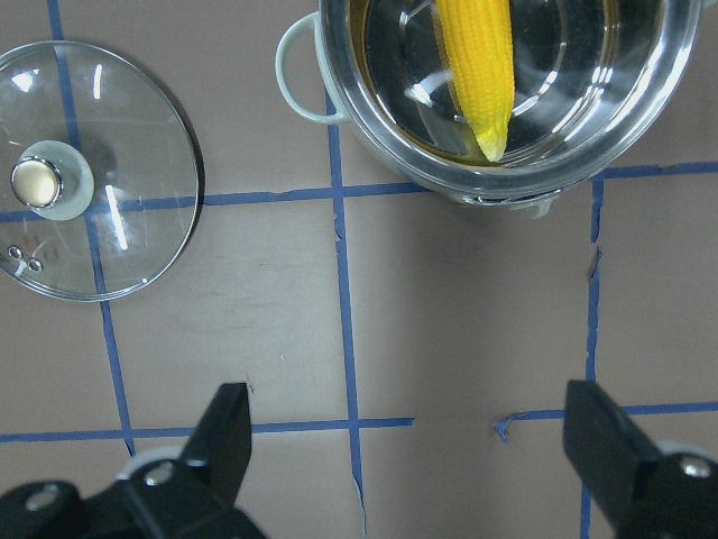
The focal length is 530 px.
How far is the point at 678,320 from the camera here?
513mm

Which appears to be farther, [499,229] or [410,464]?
[410,464]

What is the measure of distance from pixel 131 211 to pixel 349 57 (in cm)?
27.7

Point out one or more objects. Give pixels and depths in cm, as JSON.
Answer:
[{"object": "corn", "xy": [477, 67], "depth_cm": 38.1}]

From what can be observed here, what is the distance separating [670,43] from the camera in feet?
1.107

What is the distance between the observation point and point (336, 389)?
0.538 metres

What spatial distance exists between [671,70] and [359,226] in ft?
0.903

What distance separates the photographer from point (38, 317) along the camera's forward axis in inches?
20.78

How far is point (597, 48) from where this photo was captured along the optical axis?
0.405m

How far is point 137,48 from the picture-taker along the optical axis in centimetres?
46.9

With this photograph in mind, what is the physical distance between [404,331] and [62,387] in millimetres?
360

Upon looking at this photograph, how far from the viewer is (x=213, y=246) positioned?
1.666 feet

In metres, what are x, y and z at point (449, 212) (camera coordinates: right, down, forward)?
(0.076, -0.052, 0.495)

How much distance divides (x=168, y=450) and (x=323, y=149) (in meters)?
0.351

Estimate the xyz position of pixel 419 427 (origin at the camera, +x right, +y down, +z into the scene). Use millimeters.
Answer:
(52, 166, 545)

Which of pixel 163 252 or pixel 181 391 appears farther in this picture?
pixel 181 391

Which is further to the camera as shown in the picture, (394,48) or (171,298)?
(171,298)

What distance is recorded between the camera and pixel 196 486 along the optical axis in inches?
3.82
